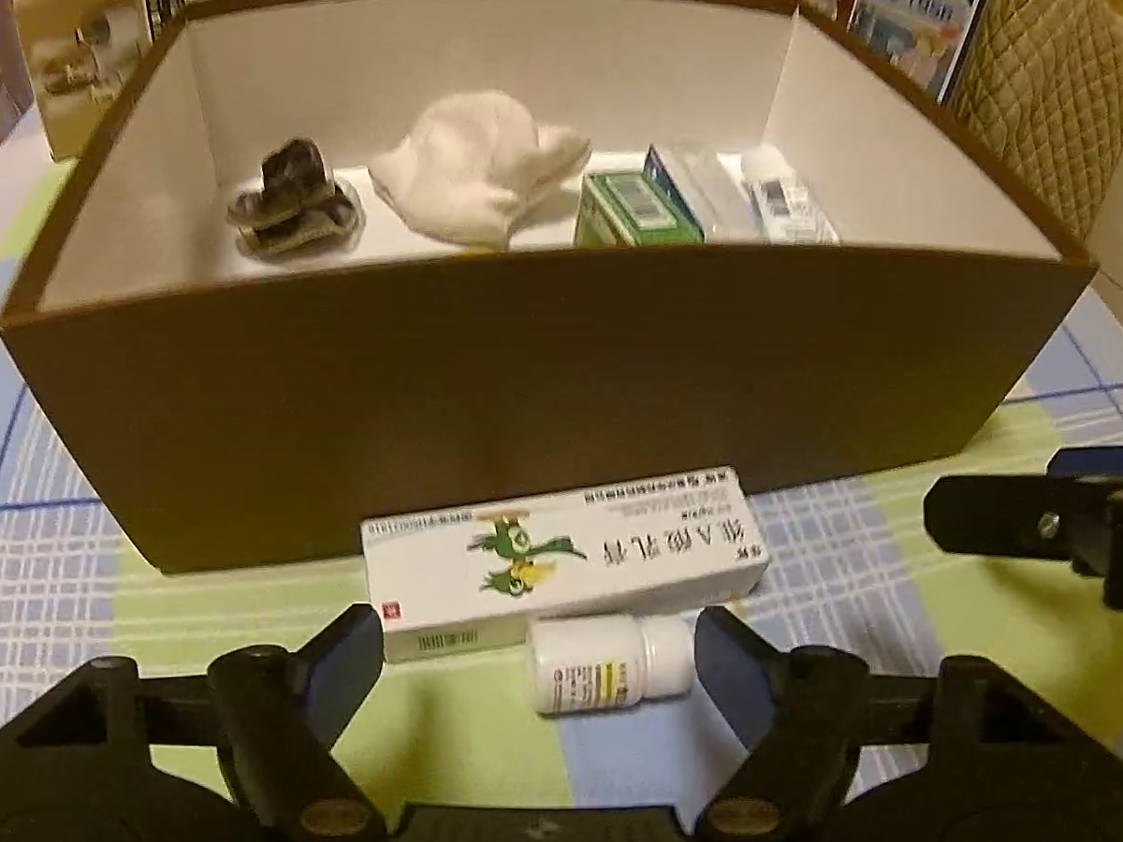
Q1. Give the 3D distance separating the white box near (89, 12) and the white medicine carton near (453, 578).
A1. 41.1 cm

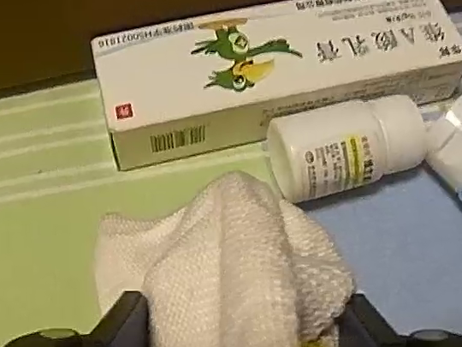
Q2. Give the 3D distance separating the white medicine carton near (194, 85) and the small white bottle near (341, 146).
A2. 5.0 cm

